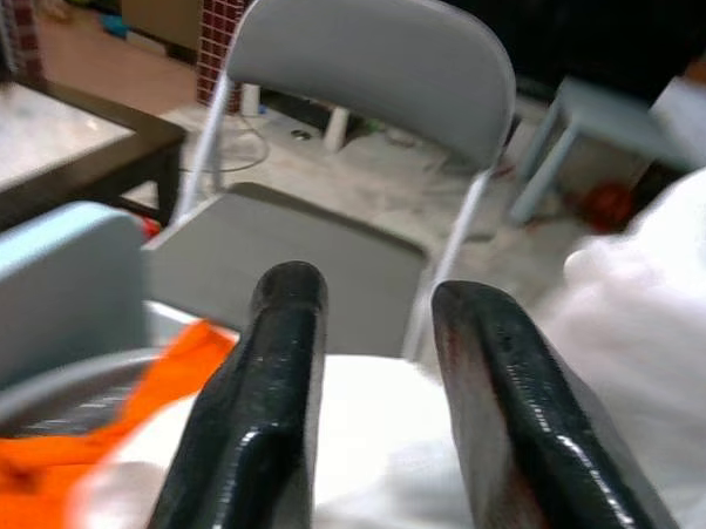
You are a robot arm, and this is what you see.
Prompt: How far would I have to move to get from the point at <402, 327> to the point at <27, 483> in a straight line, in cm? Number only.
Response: 46.9

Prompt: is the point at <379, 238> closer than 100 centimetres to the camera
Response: Yes.

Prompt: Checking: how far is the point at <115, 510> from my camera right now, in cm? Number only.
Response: 20.7

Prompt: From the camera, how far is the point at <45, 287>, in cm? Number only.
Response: 29.0

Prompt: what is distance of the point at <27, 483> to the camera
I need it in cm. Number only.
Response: 22.3

